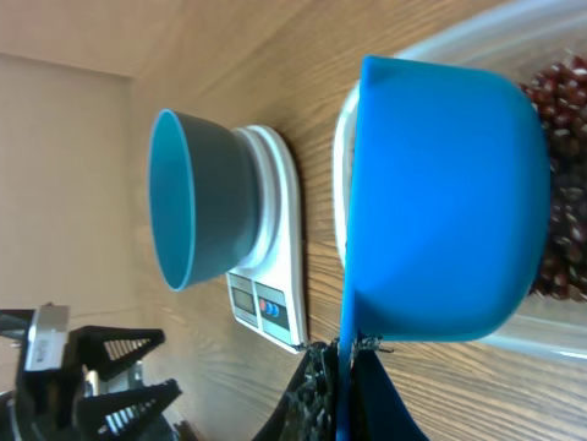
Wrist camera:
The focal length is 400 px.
Query: Question for the scene: gripper goes 60 centimetres ahead in its facing direction — is the white scale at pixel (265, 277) still beyond it? Yes or no?
Result: no
Query: What lateral offset do the fingertips have to make up to be aligned with the white scale? (in cm)
Result: left: 8.7
